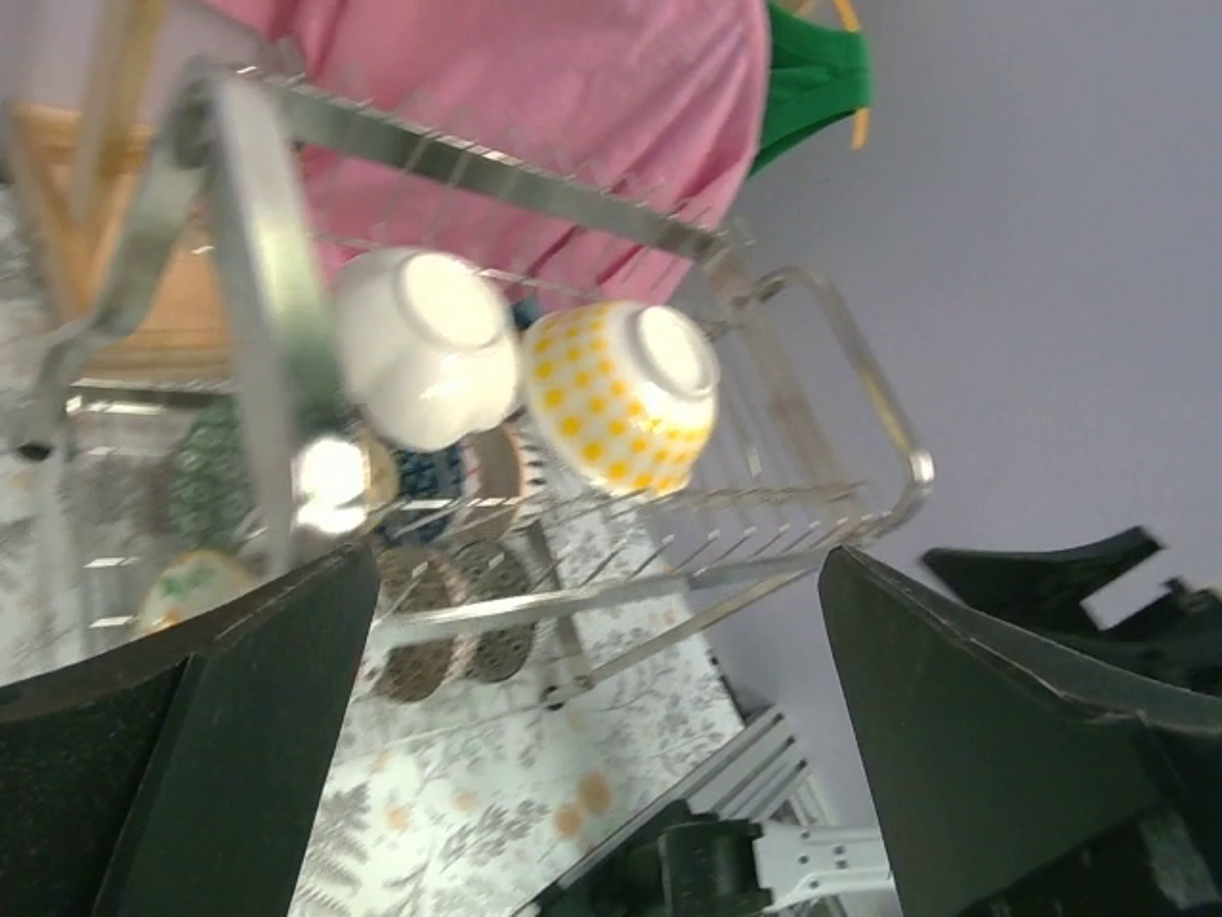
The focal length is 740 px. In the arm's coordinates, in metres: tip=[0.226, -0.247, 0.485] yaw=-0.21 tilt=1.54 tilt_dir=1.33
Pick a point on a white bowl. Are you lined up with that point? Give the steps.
White bowl: at (430, 371)
Spot straight below the gripper: (95, 871)
Offset right in the picture ≈ 0.001 m
Offset up in the picture ≈ 0.138 m
Picture right, in the arm's axes = (cos(yaw), sin(yaw)) = (cos(-0.21), sin(-0.21)) = (0.978, -0.208)
Picture up, in the arm's axes = (-sin(yaw), cos(yaw)) = (0.208, 0.978)
Move = offset right × picture right + offset up × picture up = 0.001 × (0.978, -0.208) + 0.138 × (0.208, 0.978) = (0.030, 0.135) m
Goal = tip + move = (0.226, -0.247) + (0.030, 0.135) = (0.256, -0.112) m
Length of the move = √(0.030² + 0.135²) = 0.138 m
Lined up (within 0.02 m)? 0.138 ≥ 0.02, so no
